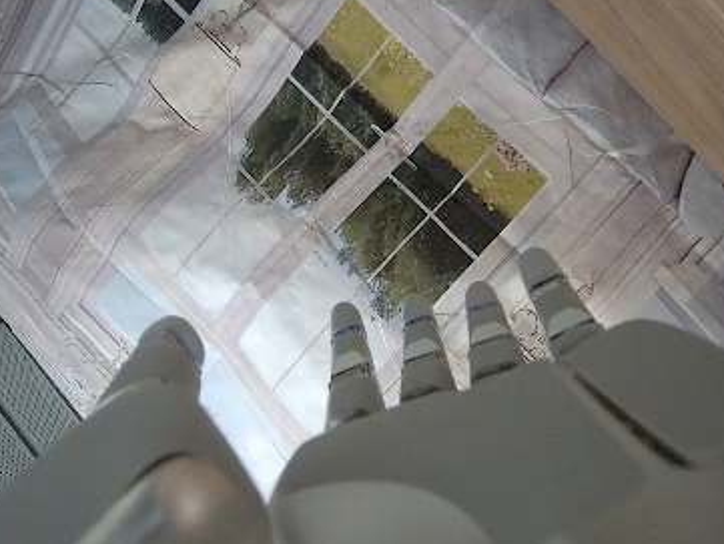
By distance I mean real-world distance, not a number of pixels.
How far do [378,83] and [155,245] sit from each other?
357mm

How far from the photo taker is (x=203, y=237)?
585 mm

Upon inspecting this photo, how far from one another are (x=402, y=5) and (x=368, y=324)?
379 mm

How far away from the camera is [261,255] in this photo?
56.3cm

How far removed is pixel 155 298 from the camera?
612 millimetres

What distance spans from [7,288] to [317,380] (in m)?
0.52

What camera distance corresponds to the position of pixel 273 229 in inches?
22.36

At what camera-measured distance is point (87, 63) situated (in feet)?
2.33

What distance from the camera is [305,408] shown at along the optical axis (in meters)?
0.55

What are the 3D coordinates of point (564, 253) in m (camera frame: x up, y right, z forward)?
(0.019, 0.234, 0.518)

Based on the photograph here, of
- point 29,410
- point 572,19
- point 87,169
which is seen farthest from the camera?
point 29,410

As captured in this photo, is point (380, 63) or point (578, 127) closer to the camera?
point (578, 127)

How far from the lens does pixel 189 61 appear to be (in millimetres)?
649

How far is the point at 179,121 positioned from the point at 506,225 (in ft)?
1.56

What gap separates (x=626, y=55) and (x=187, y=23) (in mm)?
582

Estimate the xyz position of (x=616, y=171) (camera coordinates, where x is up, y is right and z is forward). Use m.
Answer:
(0.107, 0.298, 0.528)

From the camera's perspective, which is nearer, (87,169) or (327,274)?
(327,274)

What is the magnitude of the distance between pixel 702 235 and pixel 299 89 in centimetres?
52.2

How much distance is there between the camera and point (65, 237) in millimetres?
645

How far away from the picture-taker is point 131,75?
0.68 meters

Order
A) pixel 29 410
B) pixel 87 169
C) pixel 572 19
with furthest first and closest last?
pixel 29 410 → pixel 87 169 → pixel 572 19

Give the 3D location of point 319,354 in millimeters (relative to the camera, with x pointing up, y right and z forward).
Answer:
(-93, -51, 540)

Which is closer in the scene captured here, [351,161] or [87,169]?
[351,161]
